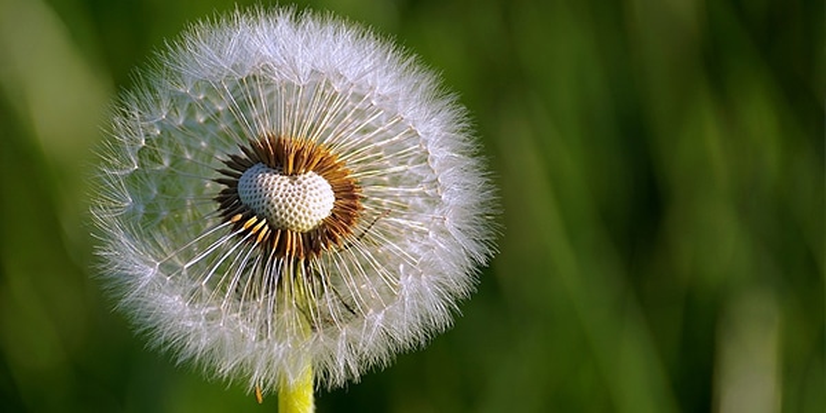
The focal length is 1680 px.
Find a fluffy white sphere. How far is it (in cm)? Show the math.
Pixel: (343, 219)
Opposite edges: (101, 175), (494, 230)
Span in pixels = sqrt((494 - 101)^2 + (230 - 175)^2) = 397 px
True span: about 4.7 cm
Distance from the camera = focal length * true span / span in pixels = 1680 * 4.7 / 397 = 19.9 cm
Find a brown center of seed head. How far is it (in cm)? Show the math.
Pixel: (293, 167)
Opposite edges: (218, 171), (357, 220)
Span in pixels = sqrt((357 - 218)^2 + (220 - 171)^2) = 147 px
True span: about 1.7 cm
Distance from the camera = focal length * true span / span in pixels = 1680 * 1.7 / 147 = 19.4 cm
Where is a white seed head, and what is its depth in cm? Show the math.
Pixel: (287, 197)
Opposite edges: (238, 185), (332, 209)
Span in pixels = sqrt((332 - 238)^2 + (209 - 185)^2) = 97 px
True span: about 1.1 cm
Distance from the camera = focal length * true span / span in pixels = 1680 * 1.1 / 97 = 19.1 cm
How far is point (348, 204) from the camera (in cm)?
19.4
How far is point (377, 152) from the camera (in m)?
0.203
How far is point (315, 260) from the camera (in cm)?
18.9
